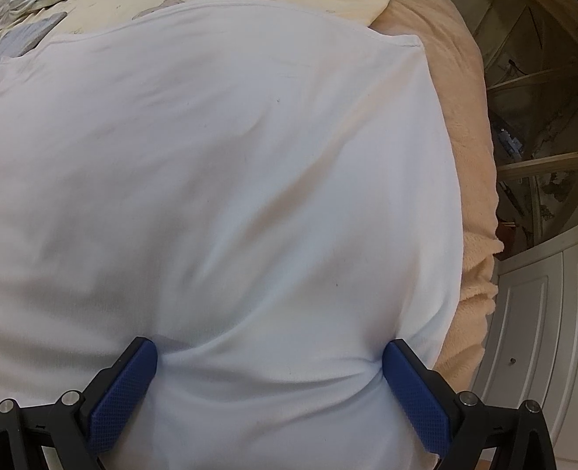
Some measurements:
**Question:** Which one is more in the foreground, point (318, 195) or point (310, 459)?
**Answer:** point (310, 459)

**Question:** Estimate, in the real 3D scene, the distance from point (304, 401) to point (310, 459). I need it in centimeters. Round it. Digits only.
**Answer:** 3

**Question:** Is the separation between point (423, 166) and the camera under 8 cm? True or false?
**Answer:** false

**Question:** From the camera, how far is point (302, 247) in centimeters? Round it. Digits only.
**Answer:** 12

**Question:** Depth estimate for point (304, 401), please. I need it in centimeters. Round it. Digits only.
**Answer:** 9

